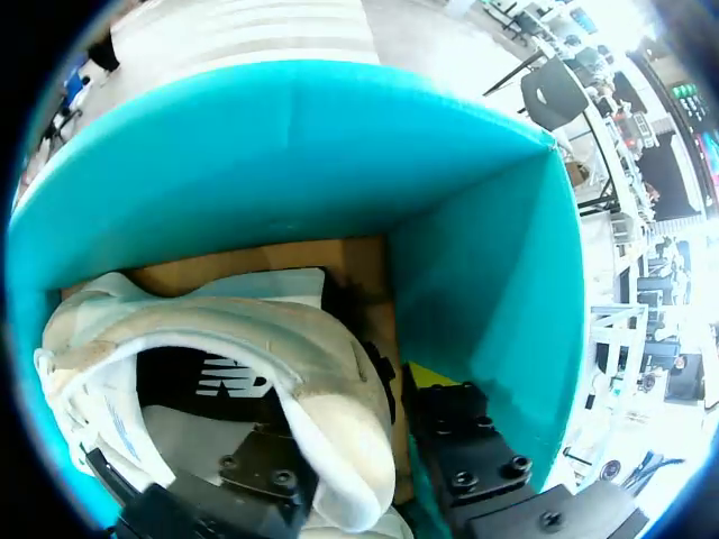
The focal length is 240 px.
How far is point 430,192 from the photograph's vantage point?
0.284ft

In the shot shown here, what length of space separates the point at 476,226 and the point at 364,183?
45 millimetres

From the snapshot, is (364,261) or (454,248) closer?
(454,248)

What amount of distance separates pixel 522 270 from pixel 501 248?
0.037 ft

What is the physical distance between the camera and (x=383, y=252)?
0.169 metres

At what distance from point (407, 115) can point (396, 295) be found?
0.134 meters

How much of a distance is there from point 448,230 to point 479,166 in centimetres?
3.9

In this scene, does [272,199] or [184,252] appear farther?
[184,252]

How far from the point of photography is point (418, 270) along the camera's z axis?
131mm

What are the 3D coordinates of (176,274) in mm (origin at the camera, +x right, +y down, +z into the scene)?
(-138, -1, 122)

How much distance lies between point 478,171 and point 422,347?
103 millimetres

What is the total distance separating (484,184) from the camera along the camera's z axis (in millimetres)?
75

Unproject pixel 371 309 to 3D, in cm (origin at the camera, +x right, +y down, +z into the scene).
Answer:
(-0.3, 2.3, 16.6)

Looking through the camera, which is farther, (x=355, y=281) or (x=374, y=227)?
(x=355, y=281)

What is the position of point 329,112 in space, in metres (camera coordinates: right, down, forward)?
(-0.009, -0.031, 0.037)

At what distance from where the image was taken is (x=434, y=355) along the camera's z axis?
0.409 feet

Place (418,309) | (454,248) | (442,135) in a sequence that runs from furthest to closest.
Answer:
(418,309), (454,248), (442,135)

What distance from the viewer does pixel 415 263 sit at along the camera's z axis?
13.4 centimetres

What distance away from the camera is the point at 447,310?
0.109 m

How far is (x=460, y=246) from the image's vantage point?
0.094 m

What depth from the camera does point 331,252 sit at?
158 millimetres

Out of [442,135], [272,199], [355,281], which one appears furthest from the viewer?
[355,281]

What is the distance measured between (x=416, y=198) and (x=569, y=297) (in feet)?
0.223
